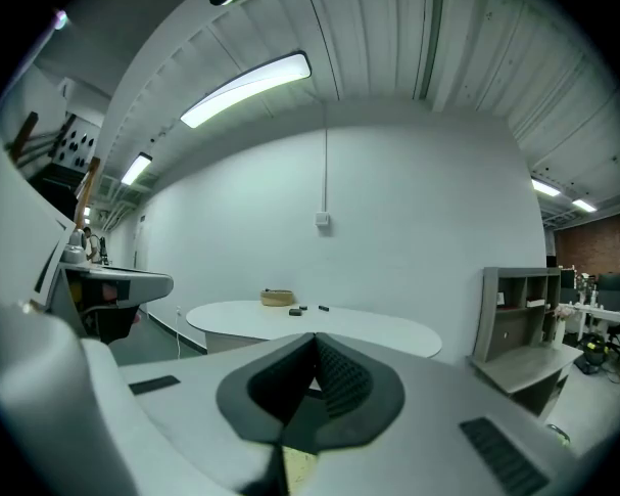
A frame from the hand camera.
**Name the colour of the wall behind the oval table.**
White.

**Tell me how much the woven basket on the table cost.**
Can't tell from the photo.

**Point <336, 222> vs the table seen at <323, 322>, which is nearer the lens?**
the table seen at <323, 322>

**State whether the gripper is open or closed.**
Closed, with the fingertips together.

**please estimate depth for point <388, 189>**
around 96.4 cm

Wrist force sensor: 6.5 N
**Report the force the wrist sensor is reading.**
6.5 N.

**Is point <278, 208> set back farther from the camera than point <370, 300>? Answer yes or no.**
yes

